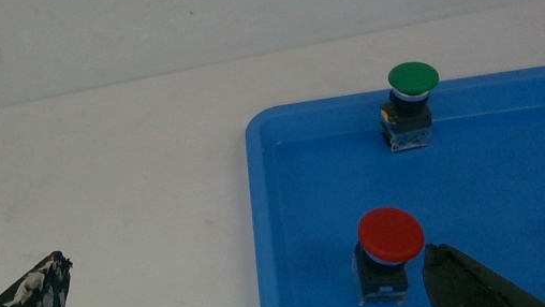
<question>Which of the green button near x=412, y=102 or the red button near x=391, y=251 leaves more empty space between itself and the bottom of the image?</question>
<answer>the green button</answer>
<question>Which side of the green button near x=412, y=102 do I put my fingers on to slide it farther from the gripper, left or right, in the camera view?</question>
<answer>left</answer>
<question>Mirror this picture across its vertical midline: is the green button near x=412, y=102 now right or left of centre?</question>
<answer>left</answer>
<question>If you push the red button near x=391, y=251 toward the centre of the photo, on which side of it are you, right or left?</question>
<answer>right</answer>
